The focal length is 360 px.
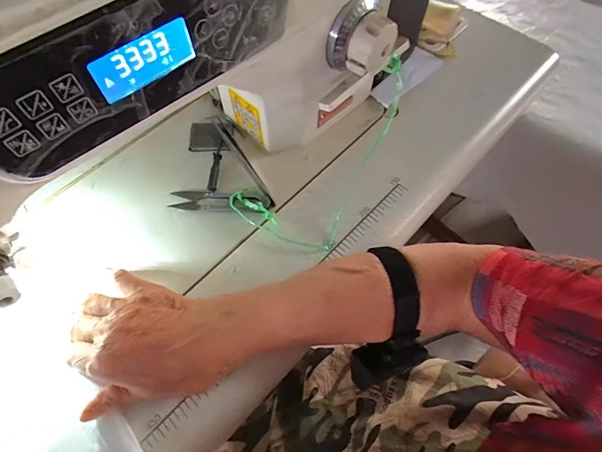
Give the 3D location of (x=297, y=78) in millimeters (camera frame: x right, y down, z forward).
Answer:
(-3, -126, 304)

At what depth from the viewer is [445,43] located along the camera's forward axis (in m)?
0.424

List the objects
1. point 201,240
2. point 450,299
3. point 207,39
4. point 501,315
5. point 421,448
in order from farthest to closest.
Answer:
point 421,448 > point 201,240 > point 450,299 > point 501,315 > point 207,39

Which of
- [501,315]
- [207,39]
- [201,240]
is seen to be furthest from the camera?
[201,240]

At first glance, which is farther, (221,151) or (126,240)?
(221,151)

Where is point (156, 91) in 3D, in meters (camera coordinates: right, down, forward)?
(-0.085, -0.079, 0.209)

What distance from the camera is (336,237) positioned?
0.336 metres

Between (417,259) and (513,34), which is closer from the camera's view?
(417,259)

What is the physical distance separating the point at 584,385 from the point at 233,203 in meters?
0.295

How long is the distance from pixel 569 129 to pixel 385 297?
0.478 meters

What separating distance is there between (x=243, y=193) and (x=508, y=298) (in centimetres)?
24.3

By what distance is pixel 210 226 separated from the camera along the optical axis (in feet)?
1.117

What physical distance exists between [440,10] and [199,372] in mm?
467

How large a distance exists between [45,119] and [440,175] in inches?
13.14

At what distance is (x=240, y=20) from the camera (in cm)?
21.5

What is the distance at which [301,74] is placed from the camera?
0.304 metres

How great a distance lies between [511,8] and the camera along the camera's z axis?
69.5 centimetres

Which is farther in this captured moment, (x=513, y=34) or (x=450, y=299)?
(x=513, y=34)

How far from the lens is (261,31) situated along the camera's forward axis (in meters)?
0.230

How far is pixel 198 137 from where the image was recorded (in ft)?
1.253

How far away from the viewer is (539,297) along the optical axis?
235mm

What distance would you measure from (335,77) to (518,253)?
0.215 metres

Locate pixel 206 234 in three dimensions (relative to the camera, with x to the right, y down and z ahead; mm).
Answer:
(-90, 8, 338)
